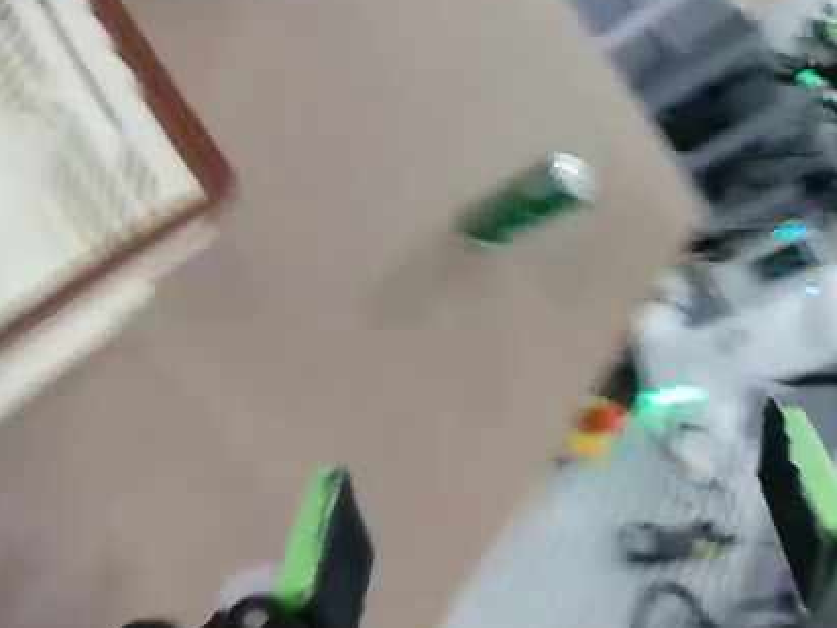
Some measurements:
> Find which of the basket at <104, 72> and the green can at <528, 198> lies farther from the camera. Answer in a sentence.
The green can is farther.
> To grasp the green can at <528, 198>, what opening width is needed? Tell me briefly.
About 49 mm across.
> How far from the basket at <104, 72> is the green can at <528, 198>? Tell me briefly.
Just about 414 mm.
